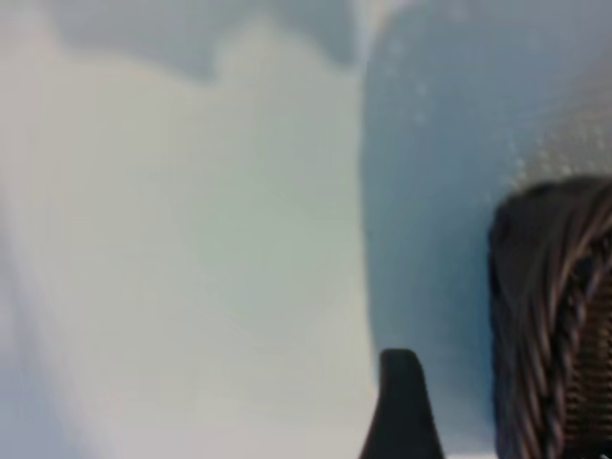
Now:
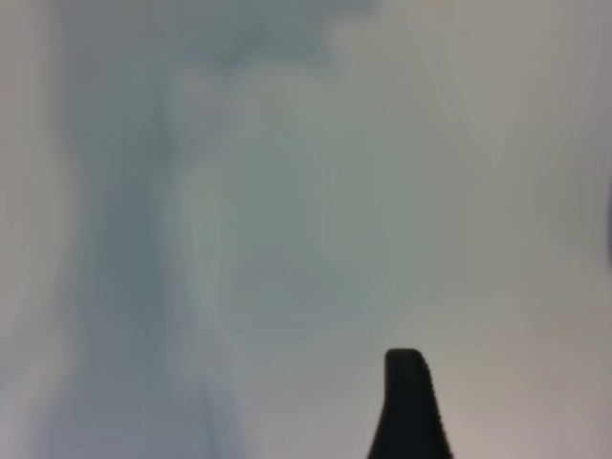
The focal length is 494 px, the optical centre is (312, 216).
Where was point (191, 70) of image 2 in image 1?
out of view
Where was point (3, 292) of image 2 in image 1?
out of view
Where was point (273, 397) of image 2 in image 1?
out of view
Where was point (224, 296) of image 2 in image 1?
out of view
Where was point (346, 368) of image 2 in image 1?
out of view
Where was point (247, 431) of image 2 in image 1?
out of view
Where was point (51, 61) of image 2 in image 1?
out of view
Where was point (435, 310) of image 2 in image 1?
out of view
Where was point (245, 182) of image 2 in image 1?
out of view
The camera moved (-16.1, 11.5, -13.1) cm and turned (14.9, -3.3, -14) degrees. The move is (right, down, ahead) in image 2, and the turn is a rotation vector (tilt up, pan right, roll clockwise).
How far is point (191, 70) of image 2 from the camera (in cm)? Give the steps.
Match in image 1: out of view, so can't triangulate
Estimated depth ≈ 32.0 cm
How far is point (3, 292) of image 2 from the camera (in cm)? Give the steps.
Match in image 1: out of view, so can't triangulate
Estimated depth ≈ 33.3 cm
